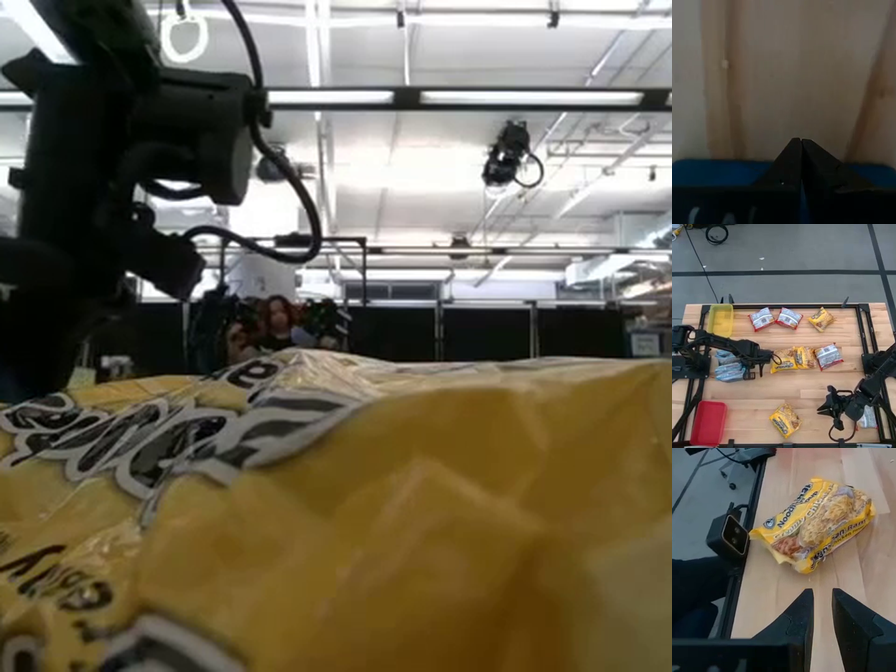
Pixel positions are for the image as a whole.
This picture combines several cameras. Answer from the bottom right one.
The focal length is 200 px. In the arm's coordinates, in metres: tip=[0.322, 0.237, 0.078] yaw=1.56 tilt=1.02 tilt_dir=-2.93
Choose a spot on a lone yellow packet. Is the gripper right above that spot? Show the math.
Lone yellow packet: at (816, 522)
Where the gripper would land: (852, 640)
Offset right in the image ≈ -0.018 m
Offset up in the image ≈ 0.114 m
Image right, in the arm's axes = (cos(yaw), sin(yaw)) = (cos(1.56), sin(1.56)) = (0.011, 1.000)
Image up, in the arm's axes = (-sin(yaw), cos(yaw)) = (-1.000, 0.011)
Move = offset right × image right + offset up × image up = -0.018 × (0.011, 1.000) + 0.114 × (-1.000, 0.011) = (-0.114, -0.017) m
Goal = tip + move = (0.322, 0.237) + (-0.114, -0.017) = (0.208, 0.220) m
Length of the move = √((-0.114)² + (-0.017)²) = 0.115 m
Lined up (within 0.02 m)? 0.115 ≥ 0.02, so no
